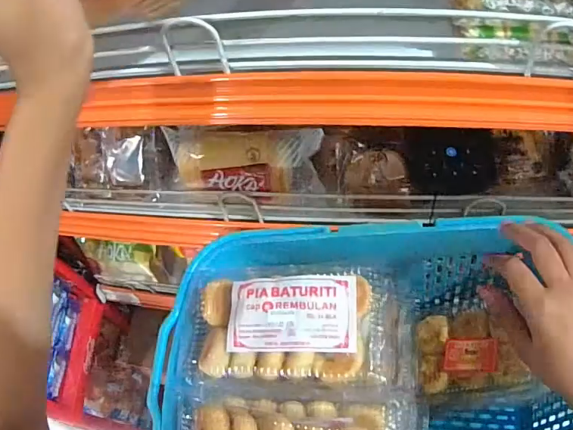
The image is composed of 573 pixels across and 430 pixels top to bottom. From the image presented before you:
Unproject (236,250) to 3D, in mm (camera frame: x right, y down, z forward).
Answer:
(-48, 34, 446)

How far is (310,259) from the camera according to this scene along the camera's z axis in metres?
0.443

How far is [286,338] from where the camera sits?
0.356 metres

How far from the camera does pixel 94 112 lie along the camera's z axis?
12.88 inches

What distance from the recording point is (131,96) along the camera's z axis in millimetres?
317

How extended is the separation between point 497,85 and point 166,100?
9.02 inches

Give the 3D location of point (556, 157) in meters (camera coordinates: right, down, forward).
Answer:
(0.279, -0.055, 0.422)

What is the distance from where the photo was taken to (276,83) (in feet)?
1.002

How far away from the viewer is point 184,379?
1.244 feet

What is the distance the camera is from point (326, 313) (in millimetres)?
362

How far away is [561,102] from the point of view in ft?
0.921

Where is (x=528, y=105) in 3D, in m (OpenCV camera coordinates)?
(0.169, -0.075, 0.289)

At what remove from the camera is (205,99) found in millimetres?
314

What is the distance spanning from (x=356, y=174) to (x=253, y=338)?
17.8 cm
